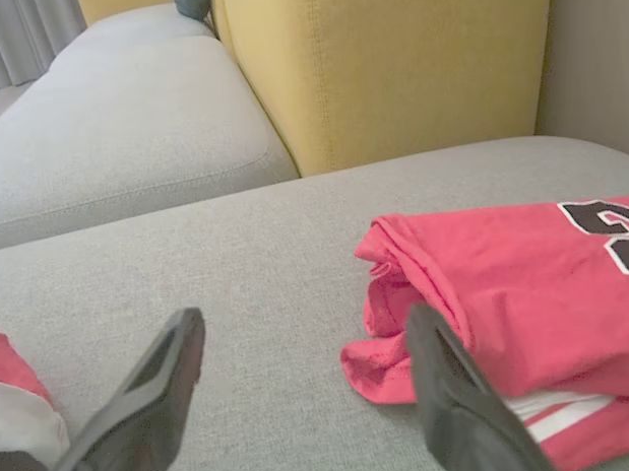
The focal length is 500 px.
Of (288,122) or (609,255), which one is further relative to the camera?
(288,122)

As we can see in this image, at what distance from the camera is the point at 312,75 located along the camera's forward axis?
607mm

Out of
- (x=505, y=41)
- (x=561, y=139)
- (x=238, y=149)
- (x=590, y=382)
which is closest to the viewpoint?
(x=590, y=382)

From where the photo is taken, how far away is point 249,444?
0.769 feet

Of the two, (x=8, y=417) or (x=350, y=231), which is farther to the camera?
(x=350, y=231)

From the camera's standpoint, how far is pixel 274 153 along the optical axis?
2.371 feet

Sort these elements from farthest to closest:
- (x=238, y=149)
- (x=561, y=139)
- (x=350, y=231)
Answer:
(x=238, y=149) > (x=561, y=139) > (x=350, y=231)

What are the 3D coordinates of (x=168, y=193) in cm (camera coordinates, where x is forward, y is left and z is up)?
(65.5, 19.1, 5.5)

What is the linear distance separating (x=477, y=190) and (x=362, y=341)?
0.736 ft

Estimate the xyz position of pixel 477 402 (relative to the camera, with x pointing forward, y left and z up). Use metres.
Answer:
(0.080, -0.027, -0.027)

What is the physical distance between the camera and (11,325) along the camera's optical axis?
0.337 metres

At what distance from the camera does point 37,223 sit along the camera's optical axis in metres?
0.630

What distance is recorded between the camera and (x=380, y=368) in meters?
0.254

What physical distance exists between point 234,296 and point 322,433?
12.3 cm

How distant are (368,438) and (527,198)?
0.259 m

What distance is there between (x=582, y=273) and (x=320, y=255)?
0.168 meters

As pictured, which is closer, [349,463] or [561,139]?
[349,463]

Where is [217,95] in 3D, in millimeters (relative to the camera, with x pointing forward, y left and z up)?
(911, 172, 247)

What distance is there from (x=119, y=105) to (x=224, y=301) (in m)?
0.688

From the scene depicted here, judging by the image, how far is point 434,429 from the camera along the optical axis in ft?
0.274

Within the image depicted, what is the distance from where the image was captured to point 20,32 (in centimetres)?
334.4

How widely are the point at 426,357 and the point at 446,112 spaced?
1.905 feet

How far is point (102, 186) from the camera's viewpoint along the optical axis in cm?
65.4
